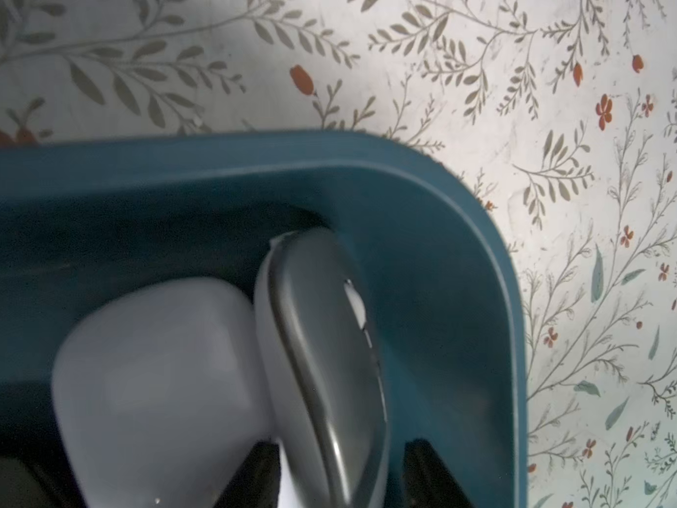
**What's the camera's distance to the point at (565, 130)? No need to be exact.**
18 cm

**What's the distance from my viewpoint to the point at (55, 441)? No need to be exact.**
9 cm

**how far behind the point at (92, 58), depth-wise, is the point at (530, 170)? No need to be exact.**
8 cm

